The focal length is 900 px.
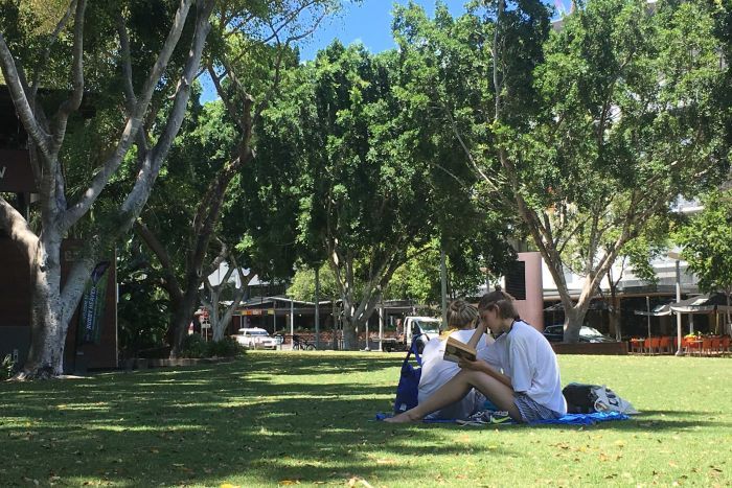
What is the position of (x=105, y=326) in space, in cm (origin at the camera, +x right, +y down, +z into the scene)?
(-703, 223, 2420)

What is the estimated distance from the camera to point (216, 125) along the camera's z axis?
38031 mm

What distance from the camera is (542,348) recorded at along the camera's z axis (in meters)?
8.09

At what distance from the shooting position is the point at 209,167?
124 ft

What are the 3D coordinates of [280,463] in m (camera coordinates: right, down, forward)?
(-0.58, 1.51, 6.16)

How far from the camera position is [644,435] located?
7.50 meters

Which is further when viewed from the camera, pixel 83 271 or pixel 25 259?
pixel 25 259

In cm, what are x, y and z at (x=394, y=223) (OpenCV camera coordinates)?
(120, -88, 3759)

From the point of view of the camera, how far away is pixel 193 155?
37188mm

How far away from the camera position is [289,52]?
1006 inches

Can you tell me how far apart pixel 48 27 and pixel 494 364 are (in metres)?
17.0

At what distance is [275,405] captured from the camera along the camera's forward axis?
11.2m

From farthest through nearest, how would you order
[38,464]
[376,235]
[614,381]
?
[376,235] > [614,381] > [38,464]

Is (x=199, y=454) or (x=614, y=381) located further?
(x=614, y=381)

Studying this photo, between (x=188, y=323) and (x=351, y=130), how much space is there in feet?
38.6

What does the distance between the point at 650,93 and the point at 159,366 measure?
59.3ft

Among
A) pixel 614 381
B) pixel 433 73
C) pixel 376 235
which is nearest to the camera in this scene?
pixel 614 381

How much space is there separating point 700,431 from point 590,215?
83.4 feet

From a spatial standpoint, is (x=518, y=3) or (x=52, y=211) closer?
(x=52, y=211)

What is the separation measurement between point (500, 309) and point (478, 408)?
1.21 metres

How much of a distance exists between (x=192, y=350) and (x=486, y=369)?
20.0 metres

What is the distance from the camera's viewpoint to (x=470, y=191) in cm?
3325

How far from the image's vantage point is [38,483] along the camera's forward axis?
5.45 meters
